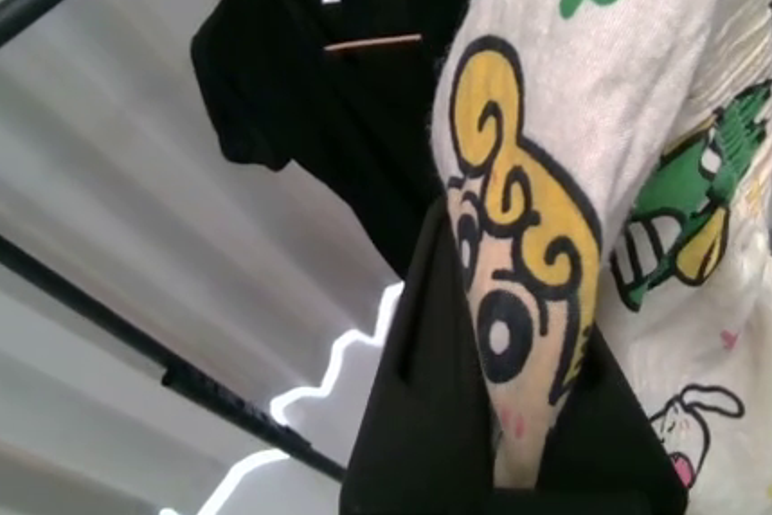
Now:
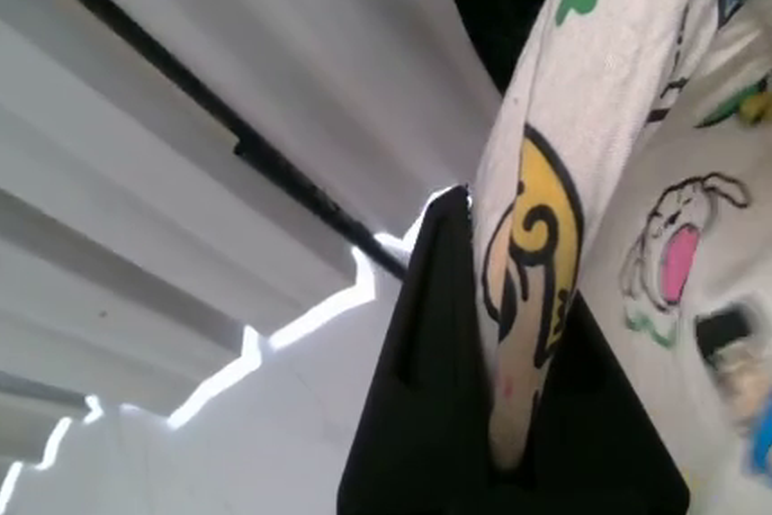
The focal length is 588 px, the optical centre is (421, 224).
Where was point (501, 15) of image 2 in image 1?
[400, 224]
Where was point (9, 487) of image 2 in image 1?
out of view
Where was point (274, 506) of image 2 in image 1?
out of view
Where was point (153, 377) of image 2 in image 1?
out of view
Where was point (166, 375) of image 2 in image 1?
out of view
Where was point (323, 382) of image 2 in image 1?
out of view
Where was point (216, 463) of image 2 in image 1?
out of view
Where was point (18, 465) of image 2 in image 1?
out of view
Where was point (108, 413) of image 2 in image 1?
out of view
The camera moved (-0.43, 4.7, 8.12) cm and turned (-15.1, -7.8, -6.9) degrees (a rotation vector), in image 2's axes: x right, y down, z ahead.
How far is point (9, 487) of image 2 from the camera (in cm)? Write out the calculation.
Same point in image 1: out of view, so can't triangulate
Depth ≈ 159.1 cm
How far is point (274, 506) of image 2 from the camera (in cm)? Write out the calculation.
Same point in image 1: out of view, so can't triangulate
Depth ≈ 123.4 cm
